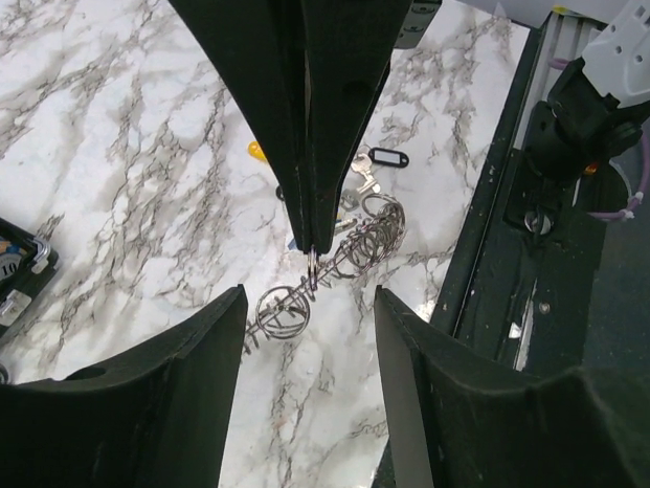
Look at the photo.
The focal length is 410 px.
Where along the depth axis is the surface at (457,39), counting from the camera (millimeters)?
580
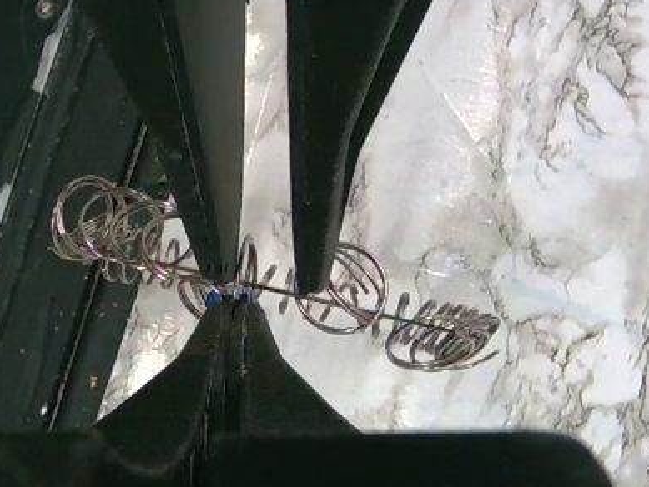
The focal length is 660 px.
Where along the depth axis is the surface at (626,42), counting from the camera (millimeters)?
369
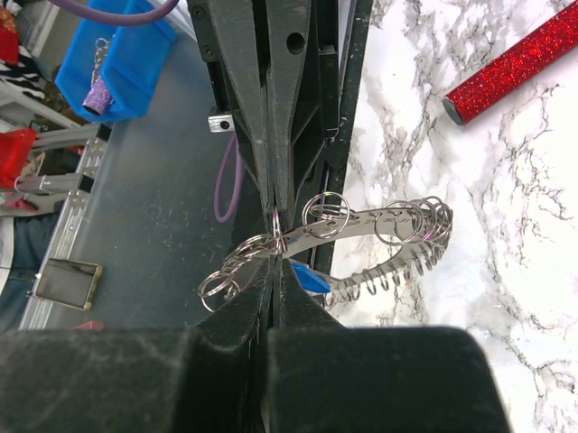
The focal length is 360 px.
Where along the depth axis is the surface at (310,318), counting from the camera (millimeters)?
84
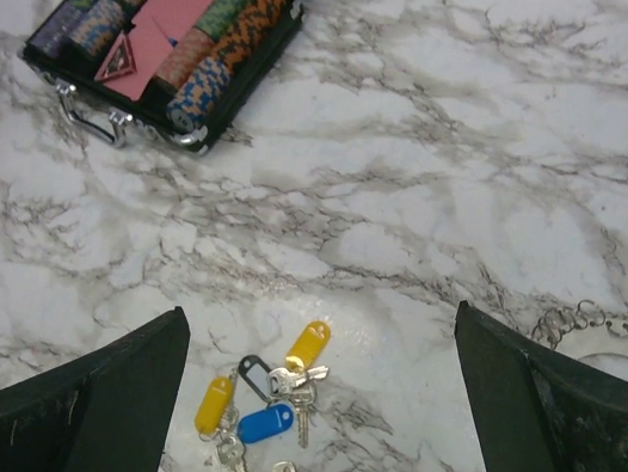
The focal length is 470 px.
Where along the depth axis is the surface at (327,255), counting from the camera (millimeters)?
426
